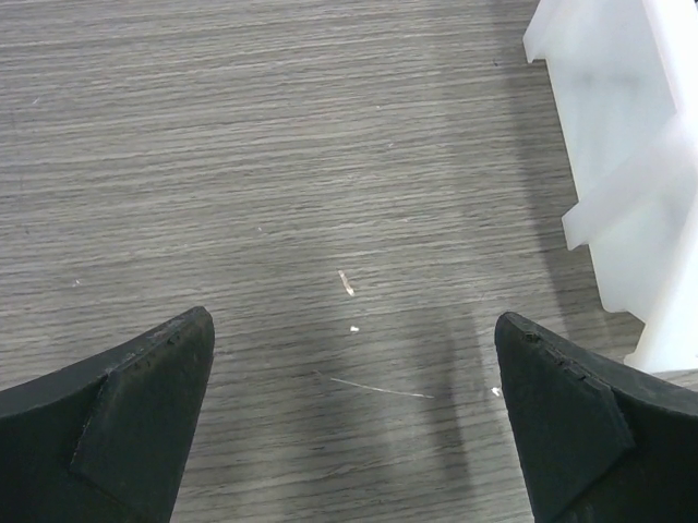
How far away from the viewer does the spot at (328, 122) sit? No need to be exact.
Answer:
That's 20 cm.
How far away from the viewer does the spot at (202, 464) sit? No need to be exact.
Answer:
That's 16 cm.
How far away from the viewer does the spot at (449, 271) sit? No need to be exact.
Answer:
That's 18 cm.
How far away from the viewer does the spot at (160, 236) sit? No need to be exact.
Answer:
That's 18 cm.
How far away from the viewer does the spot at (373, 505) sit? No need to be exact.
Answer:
That's 16 cm.
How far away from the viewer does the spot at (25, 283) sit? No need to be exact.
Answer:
That's 18 cm.
